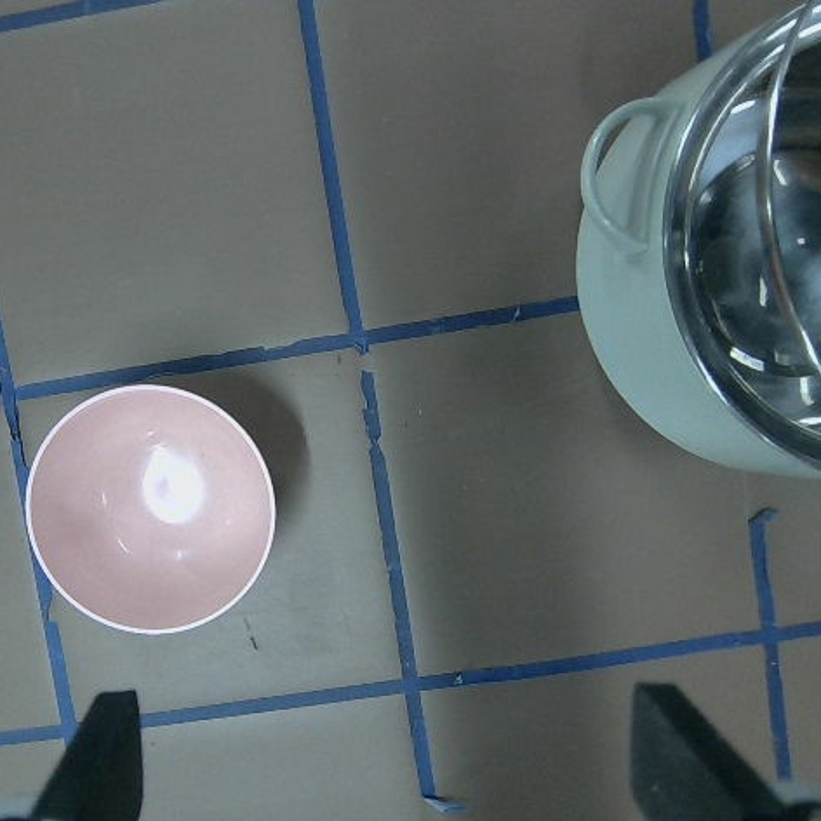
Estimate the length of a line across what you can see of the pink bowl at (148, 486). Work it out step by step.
Real size ≈ 14.9 cm
Edge pixels: (150, 385), (150, 632)
Size in the image = 632 - 385 = 247 px
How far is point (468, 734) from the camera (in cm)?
54.9
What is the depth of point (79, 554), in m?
0.505
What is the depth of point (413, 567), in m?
0.541
